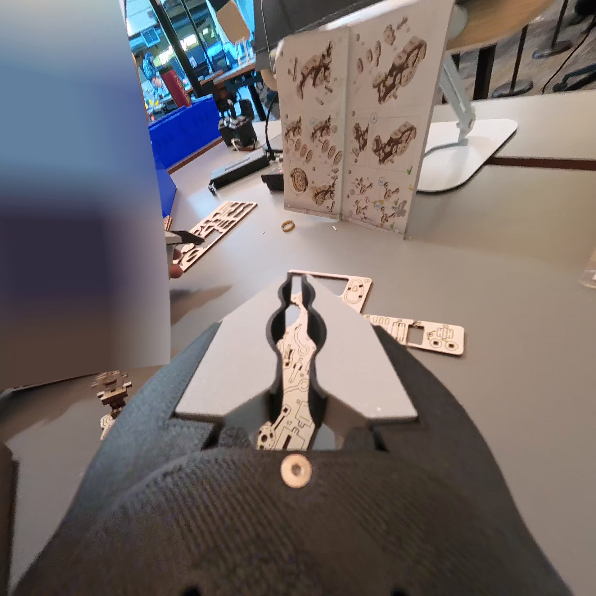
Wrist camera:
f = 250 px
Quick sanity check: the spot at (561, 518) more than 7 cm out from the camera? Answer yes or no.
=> yes
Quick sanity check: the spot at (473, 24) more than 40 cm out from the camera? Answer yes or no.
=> no
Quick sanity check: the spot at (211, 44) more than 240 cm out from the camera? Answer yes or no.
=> yes
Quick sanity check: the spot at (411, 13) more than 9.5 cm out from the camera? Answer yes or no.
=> yes
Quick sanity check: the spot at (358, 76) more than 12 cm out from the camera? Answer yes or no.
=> yes
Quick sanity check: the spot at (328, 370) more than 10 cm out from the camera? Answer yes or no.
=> no
